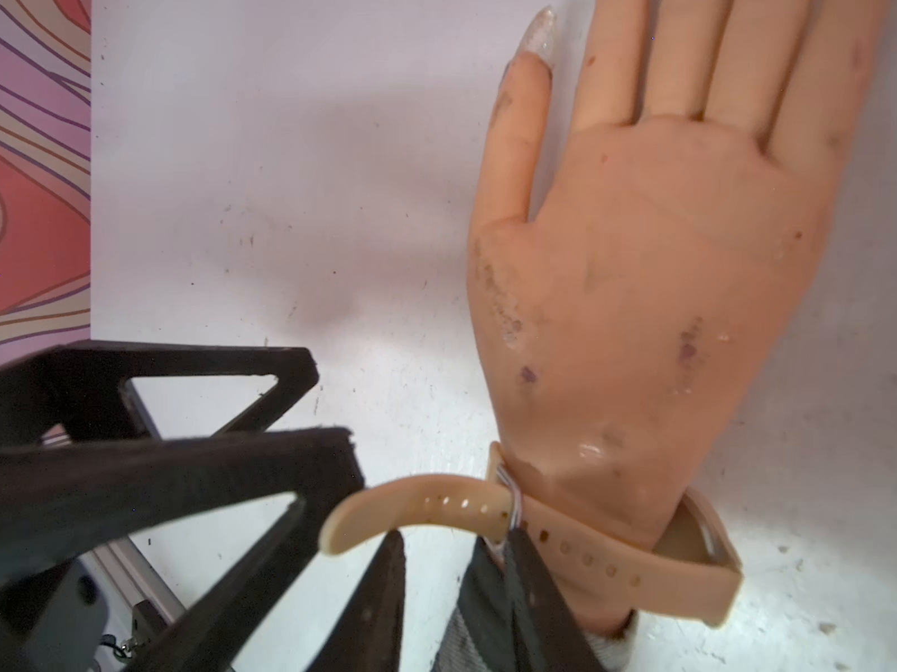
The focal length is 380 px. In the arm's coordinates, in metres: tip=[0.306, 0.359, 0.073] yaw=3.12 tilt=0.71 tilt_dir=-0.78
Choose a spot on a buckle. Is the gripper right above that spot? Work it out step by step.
Buckle: pixel (507, 506)
Where the gripper would land: (545, 476)
Gap right in the image ≈ 0.009 m (as if seen from straight overhead; perspective puts the point's pixel left of the landing spot)
Gap up in the image ≈ 0.010 m (as if seen from straight overhead; perspective puts the point's pixel below the landing spot)
Image right, in the arm's axes = (cos(yaw), sin(yaw)) = (cos(3.12), sin(3.12)) = (-1.000, 0.022)
Image up, in the arm's axes = (-sin(yaw), cos(yaw)) = (-0.022, -1.000)
Move = gap right × image right + gap up × image up = 0.009 × (-1.000, 0.022) + 0.010 × (-0.022, -1.000) = (-0.009, -0.010) m
New position = tip + move = (0.306, 0.359) + (-0.009, -0.010) = (0.297, 0.349) m
Distance to move = √((-0.009)² + (-0.010)²) = 0.013 m
Lined up (within 0.02 m)? 0.013 < 0.02, so yes
